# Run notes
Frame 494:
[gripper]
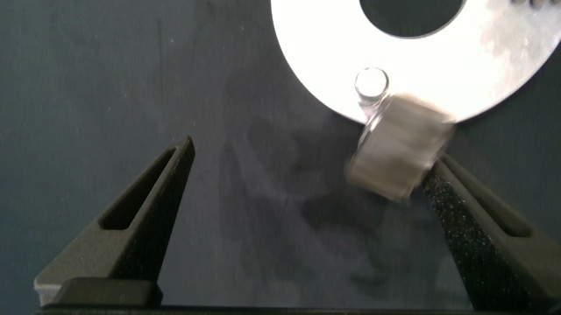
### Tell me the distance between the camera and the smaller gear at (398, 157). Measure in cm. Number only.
11

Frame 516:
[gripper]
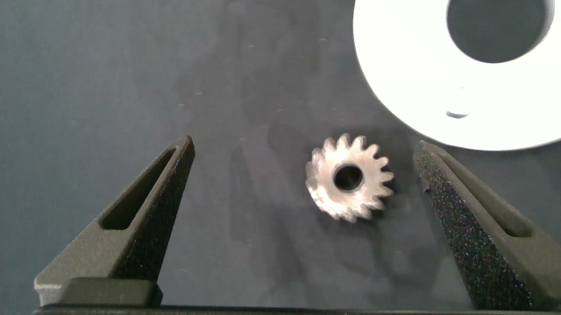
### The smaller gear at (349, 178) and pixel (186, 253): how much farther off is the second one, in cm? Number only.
3

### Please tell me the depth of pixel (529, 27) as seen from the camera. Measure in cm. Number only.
15

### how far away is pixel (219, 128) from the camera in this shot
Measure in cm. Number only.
18

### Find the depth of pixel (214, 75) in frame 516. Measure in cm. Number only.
18

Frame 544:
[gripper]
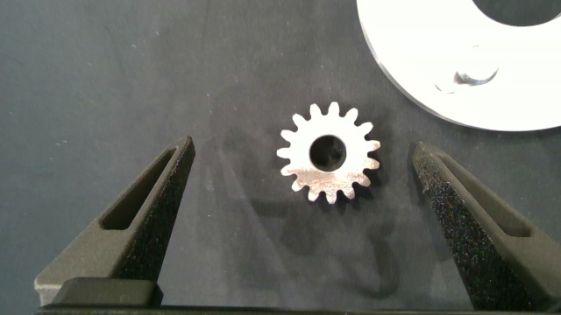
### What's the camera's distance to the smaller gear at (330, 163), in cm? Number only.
14

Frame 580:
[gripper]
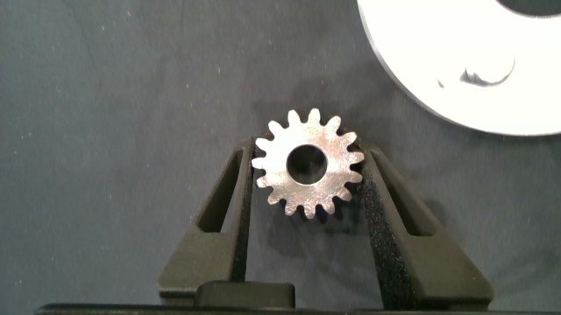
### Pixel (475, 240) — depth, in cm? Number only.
13

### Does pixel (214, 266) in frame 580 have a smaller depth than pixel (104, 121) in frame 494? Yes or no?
Yes

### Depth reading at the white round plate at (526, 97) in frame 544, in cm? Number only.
13

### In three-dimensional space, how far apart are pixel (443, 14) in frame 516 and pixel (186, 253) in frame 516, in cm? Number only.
21

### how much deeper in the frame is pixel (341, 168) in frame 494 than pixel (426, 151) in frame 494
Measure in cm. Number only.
5

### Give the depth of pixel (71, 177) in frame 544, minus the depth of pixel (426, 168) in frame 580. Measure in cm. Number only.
3

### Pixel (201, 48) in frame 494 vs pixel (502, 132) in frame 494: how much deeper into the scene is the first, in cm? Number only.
2

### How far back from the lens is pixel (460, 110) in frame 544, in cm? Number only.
13

